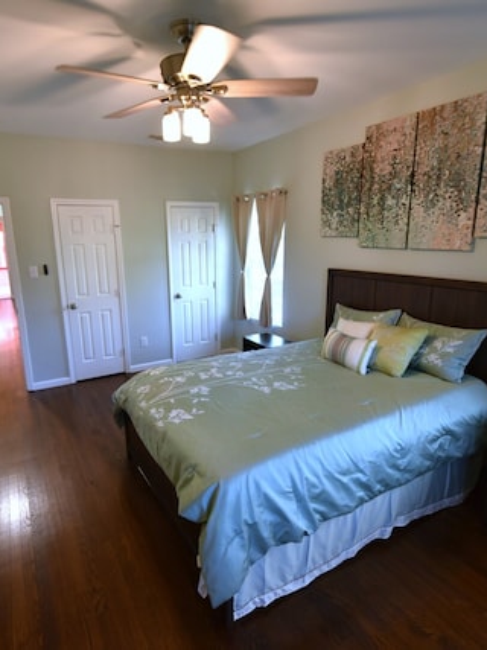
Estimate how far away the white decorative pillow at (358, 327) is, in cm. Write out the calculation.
Edges: (334, 326), (372, 331)
True span: about 28.5 cm
Span in pixels = sqrt((372 - 334)^2 + (331 - 326)^2) = 38 px
Focal length: about 380 px
Depth = focal length * true span / span in pixels = 380 * 28.5 / 38 = 285.0 cm
